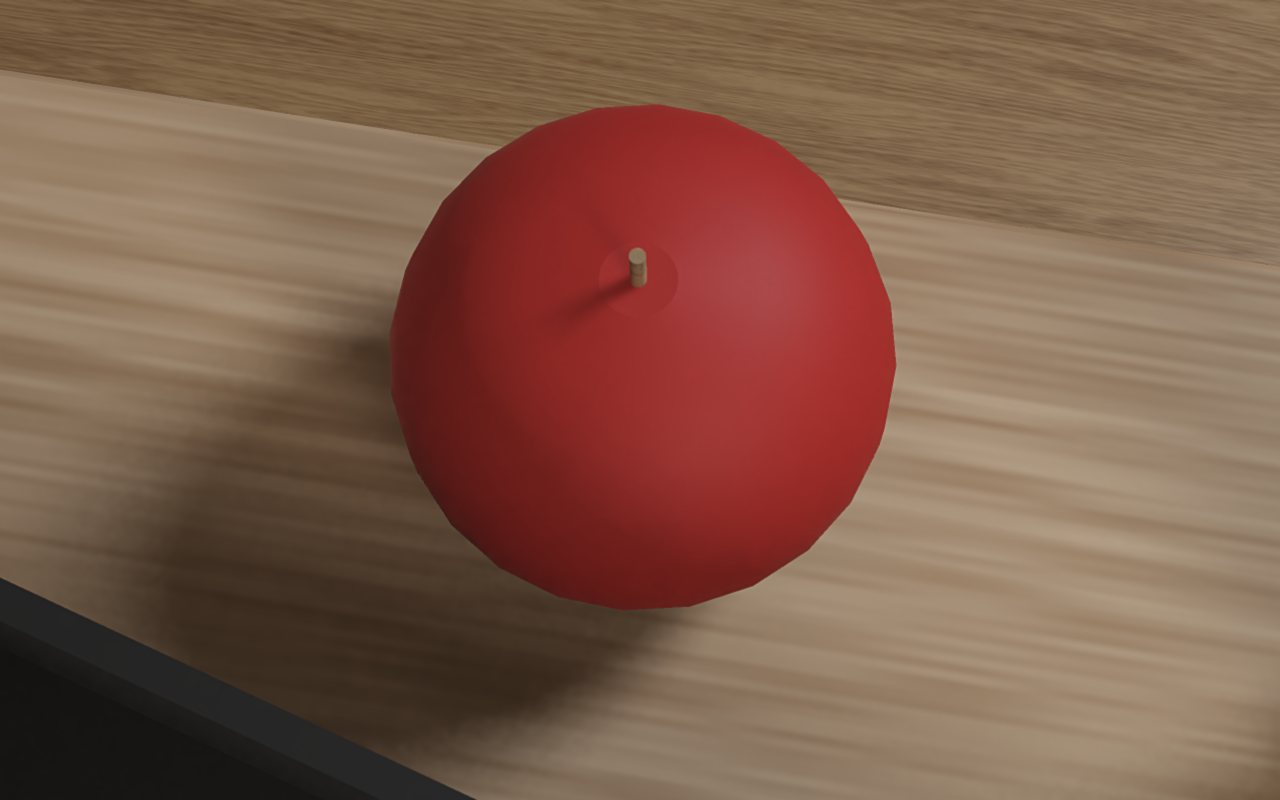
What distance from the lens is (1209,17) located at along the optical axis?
45.26 inches

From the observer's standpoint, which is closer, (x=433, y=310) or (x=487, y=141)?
(x=433, y=310)

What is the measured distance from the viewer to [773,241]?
35.7 centimetres

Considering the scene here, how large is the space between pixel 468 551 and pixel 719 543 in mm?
73

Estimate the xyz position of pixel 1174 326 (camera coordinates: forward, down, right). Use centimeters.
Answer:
(42.8, -1.4, 9.9)

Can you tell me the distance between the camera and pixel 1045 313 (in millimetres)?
429

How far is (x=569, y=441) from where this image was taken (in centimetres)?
35.0

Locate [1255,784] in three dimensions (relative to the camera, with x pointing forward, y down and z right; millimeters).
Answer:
(404, 67, 108)

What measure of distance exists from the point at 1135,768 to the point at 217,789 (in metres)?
0.16

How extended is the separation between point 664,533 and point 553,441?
23 millimetres

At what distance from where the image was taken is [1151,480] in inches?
16.53

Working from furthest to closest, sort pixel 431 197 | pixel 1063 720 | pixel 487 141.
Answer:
pixel 487 141
pixel 431 197
pixel 1063 720

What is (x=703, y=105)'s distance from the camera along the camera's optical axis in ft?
3.74

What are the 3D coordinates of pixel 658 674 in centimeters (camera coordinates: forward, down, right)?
(41.1, 4.9, 0.3)

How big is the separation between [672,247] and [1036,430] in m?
0.10

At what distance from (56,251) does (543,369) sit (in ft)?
0.43

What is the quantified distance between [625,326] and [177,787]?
0.12 metres

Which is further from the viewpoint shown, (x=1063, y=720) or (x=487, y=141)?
(x=487, y=141)

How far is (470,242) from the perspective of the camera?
0.36m

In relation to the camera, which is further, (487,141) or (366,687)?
(487,141)

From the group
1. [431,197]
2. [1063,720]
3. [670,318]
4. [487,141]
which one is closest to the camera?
[670,318]

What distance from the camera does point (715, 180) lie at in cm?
35.9

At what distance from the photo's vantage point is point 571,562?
1.192ft
